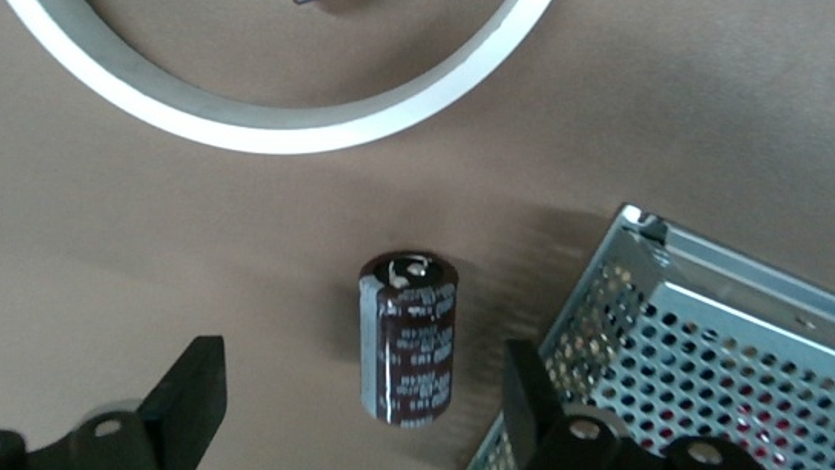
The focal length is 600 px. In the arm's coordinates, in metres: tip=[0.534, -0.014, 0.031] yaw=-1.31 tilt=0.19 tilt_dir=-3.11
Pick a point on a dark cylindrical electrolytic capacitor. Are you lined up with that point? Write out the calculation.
Dark cylindrical electrolytic capacitor: at (406, 287)
Where the gripper would land: (367, 350)
Error right in the image: about 0.013 m
Error up in the image: about 0.020 m
Image right, in the arm's axes = (cos(yaw), sin(yaw)) = (cos(-1.31), sin(-1.31)) = (0.258, -0.966)
Image up, in the arm's axes = (-sin(yaw), cos(yaw)) = (0.966, 0.258)
Move = error right * image right + error up * image up = 0.013 * (0.258, -0.966) + 0.020 * (0.966, 0.258) = (0.023, -0.007) m
Target = tip + move = (0.534, -0.014) + (0.023, -0.007) = (0.557, -0.021) m
Length of the move = sqrt(0.023^2 + (-0.007)^2) = 0.024 m
Lined up (within 0.02 m)? 0.024 >= 0.02, so no
